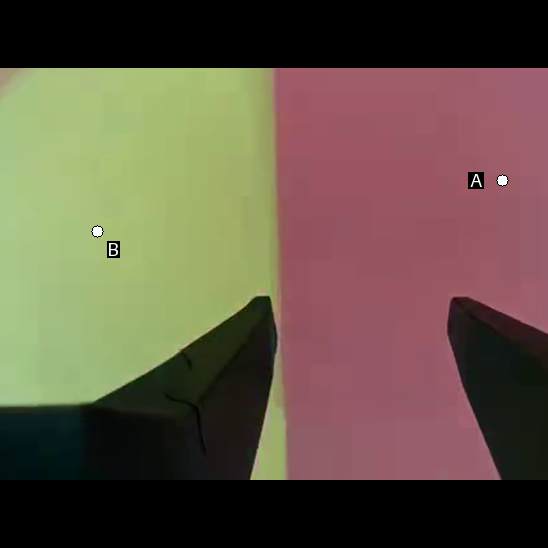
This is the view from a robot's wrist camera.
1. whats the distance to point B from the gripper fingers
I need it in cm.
8.4
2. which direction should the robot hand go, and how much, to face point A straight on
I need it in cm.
right by 4.3, then up by 2.9
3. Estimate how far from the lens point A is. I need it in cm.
13.0
